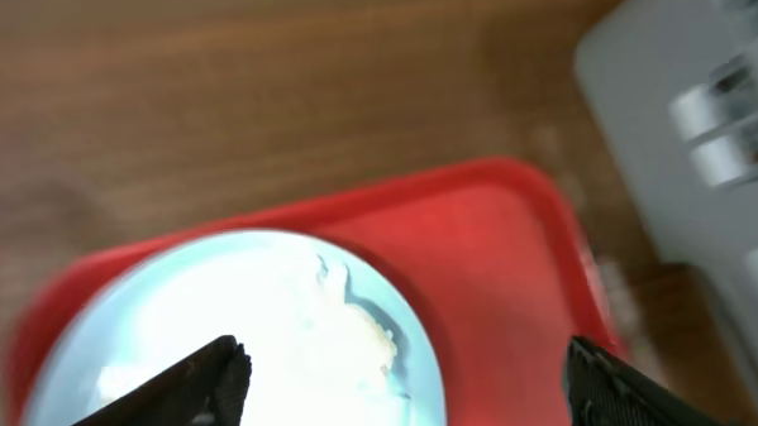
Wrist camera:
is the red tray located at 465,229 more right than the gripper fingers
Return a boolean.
true
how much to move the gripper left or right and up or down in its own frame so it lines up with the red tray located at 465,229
right by 0.037 m; down by 0.048 m
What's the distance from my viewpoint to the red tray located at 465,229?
approx. 0.251 m
